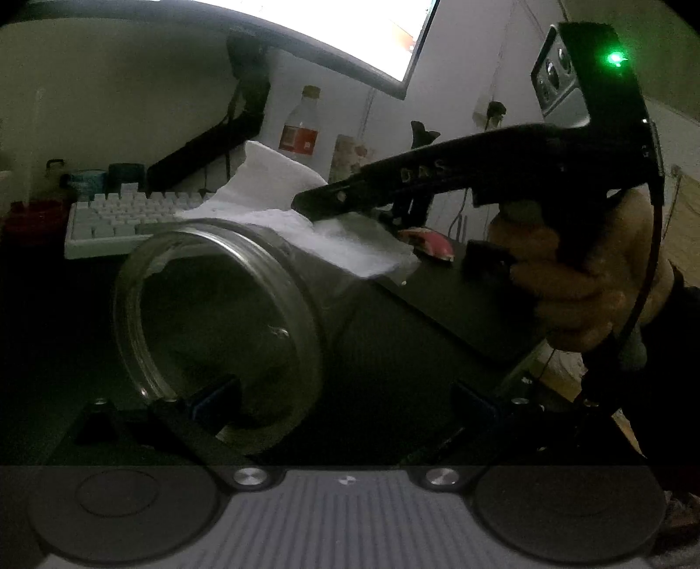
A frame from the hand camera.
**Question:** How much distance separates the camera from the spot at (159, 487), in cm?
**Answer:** 4.9 centimetres.

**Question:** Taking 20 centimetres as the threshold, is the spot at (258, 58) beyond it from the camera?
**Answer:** Yes.

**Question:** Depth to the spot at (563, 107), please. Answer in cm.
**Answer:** 11.1 centimetres.

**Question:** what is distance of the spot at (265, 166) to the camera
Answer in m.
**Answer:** 0.182 metres.

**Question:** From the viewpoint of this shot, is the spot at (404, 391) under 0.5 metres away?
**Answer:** Yes.

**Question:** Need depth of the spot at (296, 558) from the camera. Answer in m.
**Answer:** 0.037 metres.

